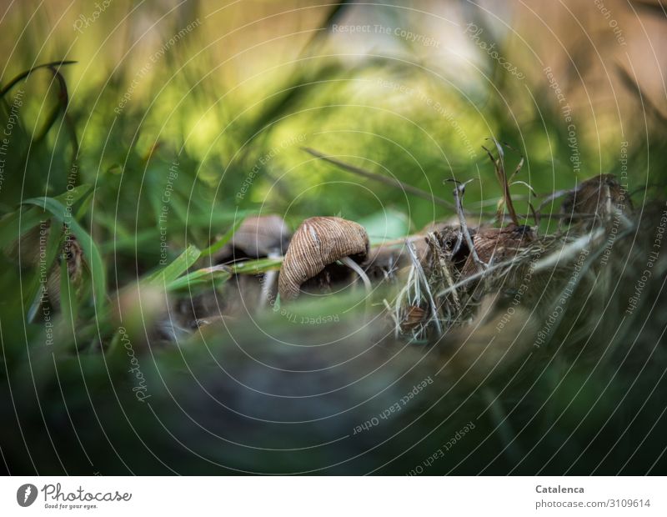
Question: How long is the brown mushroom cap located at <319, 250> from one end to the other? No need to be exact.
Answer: 0.03 m

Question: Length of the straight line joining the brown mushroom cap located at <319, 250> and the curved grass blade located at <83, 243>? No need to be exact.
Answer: 0.06 m

